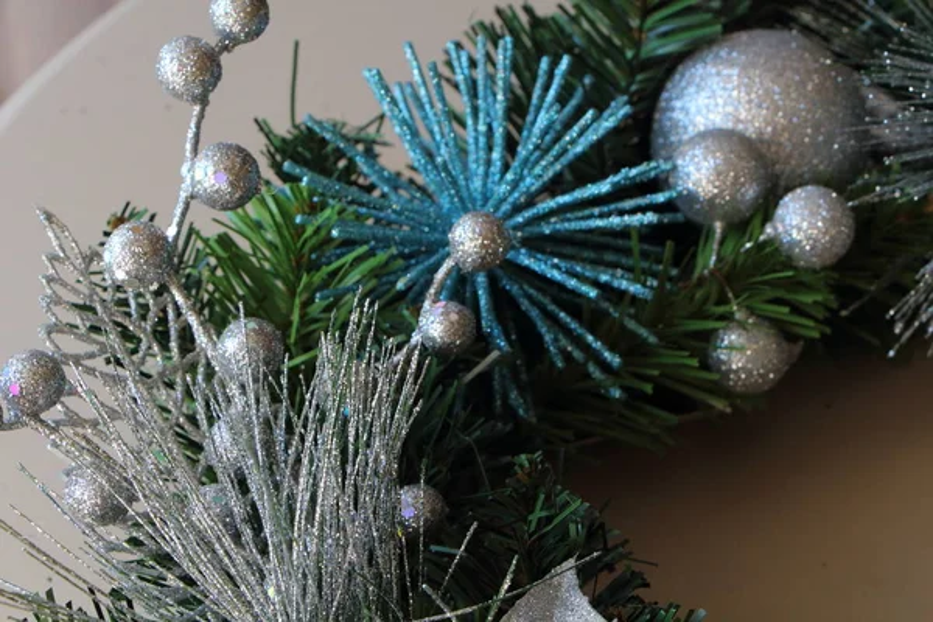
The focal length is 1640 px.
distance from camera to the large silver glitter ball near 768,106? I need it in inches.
19
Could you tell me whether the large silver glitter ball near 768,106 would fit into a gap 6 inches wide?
yes
